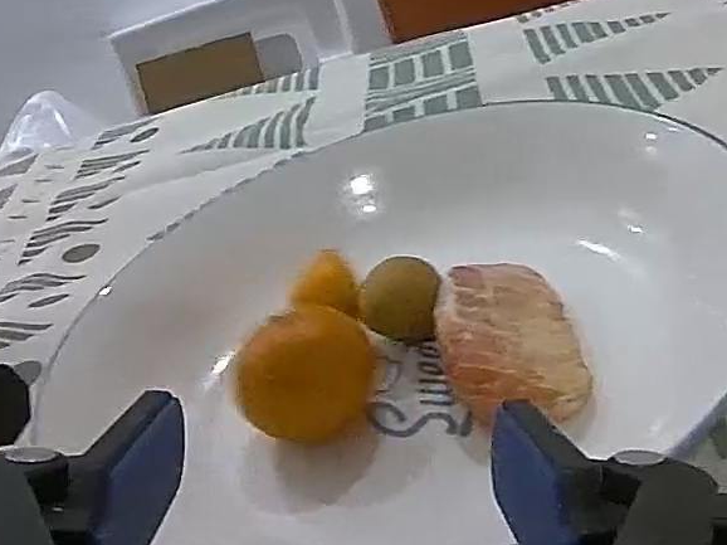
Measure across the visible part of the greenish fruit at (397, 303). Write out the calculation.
Actual size: about 2.4 cm
Edge pixels: (392, 340), (405, 255)
Apparent size = sqrt((405 - 392)^2 + (340 - 255)^2) = 86 px
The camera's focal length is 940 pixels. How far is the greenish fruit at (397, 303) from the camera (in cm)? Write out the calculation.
Depth = focal length * actual size / apparent size = 940 * 2.4 / 86 = 26.2 cm
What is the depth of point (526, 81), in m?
0.413
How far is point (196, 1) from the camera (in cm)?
177.5
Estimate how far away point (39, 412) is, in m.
0.243
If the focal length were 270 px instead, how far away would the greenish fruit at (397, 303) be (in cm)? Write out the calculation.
Depth = focal length * actual size / apparent size = 270 * 2.4 / 86 = 7.5 cm
